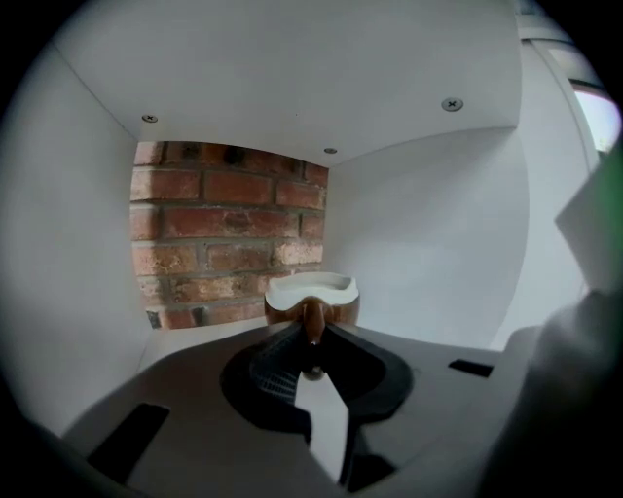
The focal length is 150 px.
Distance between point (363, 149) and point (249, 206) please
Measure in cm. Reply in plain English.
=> The estimated distance from point (249, 206) to point (363, 149) is 20cm.
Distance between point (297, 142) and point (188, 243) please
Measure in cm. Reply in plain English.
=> The estimated distance from point (188, 243) to point (297, 142) is 22cm.
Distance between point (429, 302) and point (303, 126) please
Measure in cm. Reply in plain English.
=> The estimated distance from point (303, 126) to point (429, 302) is 19cm.
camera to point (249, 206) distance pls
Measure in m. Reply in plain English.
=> The distance from the camera to point (249, 206) is 0.24m.
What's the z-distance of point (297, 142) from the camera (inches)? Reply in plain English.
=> From where the picture was taken, point (297, 142) is about 6in away.
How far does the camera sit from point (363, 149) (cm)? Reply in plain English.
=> Relative to the camera, point (363, 149) sits at a depth of 14cm.
